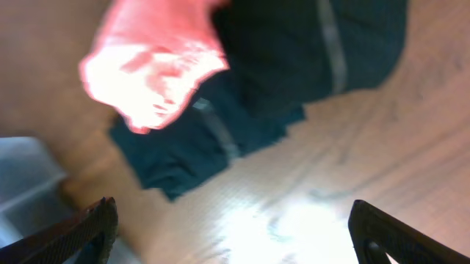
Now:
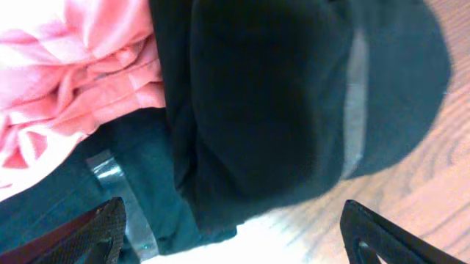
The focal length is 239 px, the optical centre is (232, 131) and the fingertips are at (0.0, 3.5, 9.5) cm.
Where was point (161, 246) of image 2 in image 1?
[239, 149]
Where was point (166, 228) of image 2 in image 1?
[240, 137]
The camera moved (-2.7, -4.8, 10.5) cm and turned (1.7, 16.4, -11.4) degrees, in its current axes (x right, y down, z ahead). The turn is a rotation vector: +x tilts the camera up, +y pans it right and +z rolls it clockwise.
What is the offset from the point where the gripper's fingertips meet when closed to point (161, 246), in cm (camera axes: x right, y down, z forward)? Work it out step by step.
In image 1: (239, 149)
Lens distortion: small
Without the rotation = (239, 149) rotated by (-1.7, -16.4, 11.4) degrees = (165, 151)
Disparity in y = 151 - 246 = -95 px
Pixels from centre = 151 - 131 = 20 px
Depth = (focal length * move down - pixels from centre * move ahead) / disparity = (239 * (-4.8) - 20 * 10.5) / (-95) = (-1147.2 - 210) / (-95) = -1357.2 / (-95) = 14.3 cm
Right of the camera = (x - centre x) * depth / focal length = (161 - 232) * 14.3 / 239 = -4.2 cm
Down from the camera = (y - centre y) * depth / focal length = (246 - 131) * 14.3 / 239 = 6.9 cm
From the fingertips = (right, down, depth) - fingertips = (-4.2, 6.9, 14.3) - (0.0, 3.5, 9.5) = (-4.2, 3.4, 4.8) cm
Would closing now pinch that exact spot? no
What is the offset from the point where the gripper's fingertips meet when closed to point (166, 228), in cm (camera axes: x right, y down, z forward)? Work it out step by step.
In image 1: (240, 137)
Lens distortion: small
Without the rotation = (240, 137) rotated by (-1.7, -16.4, 11.4) degrees = (169, 139)
Disparity in y = 139 - 228 = -89 px
Pixels from centre = 139 - 131 = 8 px
Depth = (focal length * move down - pixels from centre * move ahead) / disparity = (239 * (-4.8) - 8 * 10.5) / (-89) = (-1147.2 - 84) / (-89) = -1231.2 / (-89) = 13.8 cm
Right of the camera = (x - centre x) * depth / focal length = (166 - 232) * 13.8 / 239 = -3.8 cm
Down from the camera = (y - centre y) * depth / focal length = (228 - 131) * 13.8 / 239 = 5.6 cm
From the fingertips = (right, down, depth) - fingertips = (-3.8, 5.6, 13.8) - (0.0, 3.5, 9.5) = (-3.8, 2.1, 4.3) cm
Would closing now pinch that exact spot? no
